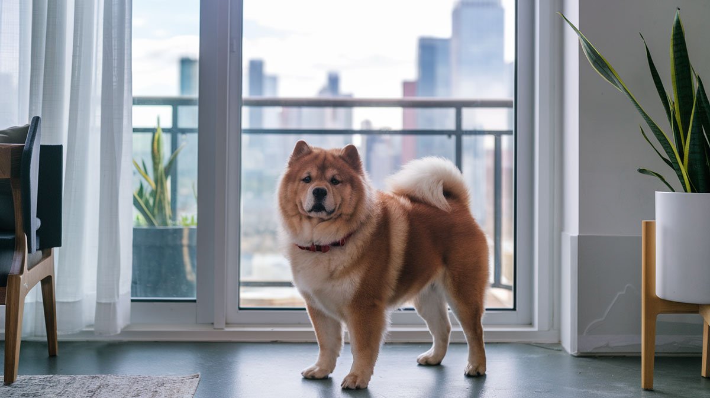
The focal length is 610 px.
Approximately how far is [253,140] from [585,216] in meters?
1.54

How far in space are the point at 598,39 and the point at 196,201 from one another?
1823mm

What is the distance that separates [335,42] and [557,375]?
1800mm

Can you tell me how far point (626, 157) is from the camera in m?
2.42

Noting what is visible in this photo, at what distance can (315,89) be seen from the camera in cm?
310

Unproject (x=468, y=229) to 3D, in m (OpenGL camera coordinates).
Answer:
(0.40, -0.11, -2.16)

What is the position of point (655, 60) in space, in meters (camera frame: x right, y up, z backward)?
(1.19, 0.55, -2.43)

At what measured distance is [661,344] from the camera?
2430mm

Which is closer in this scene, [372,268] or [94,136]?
[372,268]

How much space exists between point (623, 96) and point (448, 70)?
0.87m

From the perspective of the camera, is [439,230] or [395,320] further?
[395,320]

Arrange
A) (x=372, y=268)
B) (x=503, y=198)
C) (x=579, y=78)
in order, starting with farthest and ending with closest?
1. (x=503, y=198)
2. (x=579, y=78)
3. (x=372, y=268)

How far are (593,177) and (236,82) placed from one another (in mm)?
1550

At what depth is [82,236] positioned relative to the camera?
2.48 m

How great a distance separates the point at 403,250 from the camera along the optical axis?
2041mm

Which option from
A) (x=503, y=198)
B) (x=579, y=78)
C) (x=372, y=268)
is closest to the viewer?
(x=372, y=268)

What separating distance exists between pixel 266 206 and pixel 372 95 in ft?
2.59

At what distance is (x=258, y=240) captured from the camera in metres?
2.98

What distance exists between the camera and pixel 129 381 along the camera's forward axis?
197 centimetres

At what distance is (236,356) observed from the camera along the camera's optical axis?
236 centimetres

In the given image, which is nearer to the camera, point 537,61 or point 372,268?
point 372,268

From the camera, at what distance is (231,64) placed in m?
2.69

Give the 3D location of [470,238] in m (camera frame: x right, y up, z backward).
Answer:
(0.40, -0.14, -2.15)
